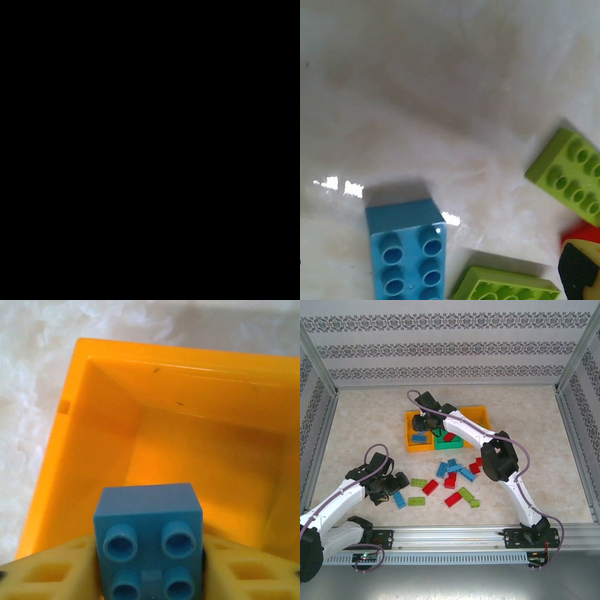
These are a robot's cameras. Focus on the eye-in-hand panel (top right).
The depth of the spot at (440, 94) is 0.111 m.
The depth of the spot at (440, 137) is 0.117 m.
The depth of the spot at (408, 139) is 0.112 m.
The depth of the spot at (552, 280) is 0.183 m.
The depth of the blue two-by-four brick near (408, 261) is 0.111 m.
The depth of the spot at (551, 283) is 0.171 m.
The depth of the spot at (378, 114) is 0.104 m.
